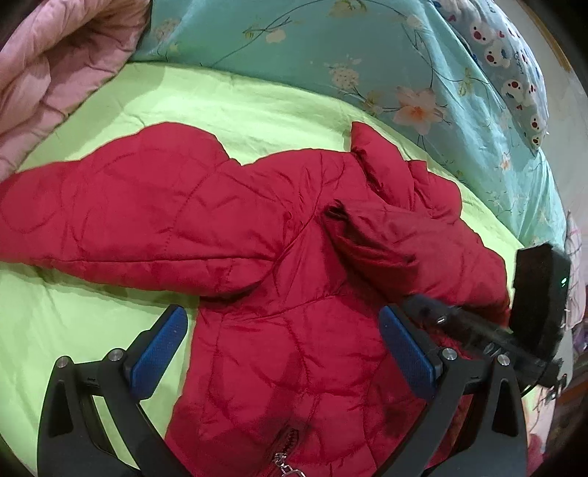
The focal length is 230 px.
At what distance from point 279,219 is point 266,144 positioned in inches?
6.04

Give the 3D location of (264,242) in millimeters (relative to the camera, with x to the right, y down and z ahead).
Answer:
(-14, 2, 162)

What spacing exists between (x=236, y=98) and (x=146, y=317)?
1.063ft

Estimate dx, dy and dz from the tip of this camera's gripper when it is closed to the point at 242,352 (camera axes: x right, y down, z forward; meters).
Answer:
(-0.028, 0.041, 0.007)

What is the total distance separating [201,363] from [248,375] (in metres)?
0.032

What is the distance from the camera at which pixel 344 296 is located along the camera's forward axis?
7.51 inches

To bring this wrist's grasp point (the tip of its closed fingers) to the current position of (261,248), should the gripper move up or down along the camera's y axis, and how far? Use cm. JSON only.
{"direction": "up", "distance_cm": 2.9}

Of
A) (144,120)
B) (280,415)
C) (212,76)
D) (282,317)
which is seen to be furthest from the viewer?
(212,76)

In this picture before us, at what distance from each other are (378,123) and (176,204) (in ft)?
1.218

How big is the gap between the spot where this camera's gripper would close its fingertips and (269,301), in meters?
0.041

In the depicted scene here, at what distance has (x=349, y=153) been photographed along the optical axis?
0.995 ft

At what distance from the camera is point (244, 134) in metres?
0.275

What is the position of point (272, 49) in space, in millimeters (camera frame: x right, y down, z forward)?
(-20, -308, 268)

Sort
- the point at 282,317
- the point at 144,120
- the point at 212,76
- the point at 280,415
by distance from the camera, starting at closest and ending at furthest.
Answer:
the point at 280,415 → the point at 282,317 → the point at 144,120 → the point at 212,76

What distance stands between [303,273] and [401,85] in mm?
357

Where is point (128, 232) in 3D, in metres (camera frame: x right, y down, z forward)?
(-0.106, -0.006, 0.127)

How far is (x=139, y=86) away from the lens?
0.828 feet

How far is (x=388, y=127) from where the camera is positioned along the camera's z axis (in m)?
0.355

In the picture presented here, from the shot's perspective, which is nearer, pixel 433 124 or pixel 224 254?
pixel 224 254

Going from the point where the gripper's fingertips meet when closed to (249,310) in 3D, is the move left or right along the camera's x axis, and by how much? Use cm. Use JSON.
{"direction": "left", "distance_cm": 2.6}

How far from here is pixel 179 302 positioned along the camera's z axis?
164 millimetres

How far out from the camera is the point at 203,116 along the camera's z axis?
0.266 meters

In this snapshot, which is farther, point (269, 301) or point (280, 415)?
point (269, 301)

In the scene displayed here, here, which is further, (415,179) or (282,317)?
(415,179)

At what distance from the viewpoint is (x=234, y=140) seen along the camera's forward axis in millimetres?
267

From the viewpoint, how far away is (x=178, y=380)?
0.133m

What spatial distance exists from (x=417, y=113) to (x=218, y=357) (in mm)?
459
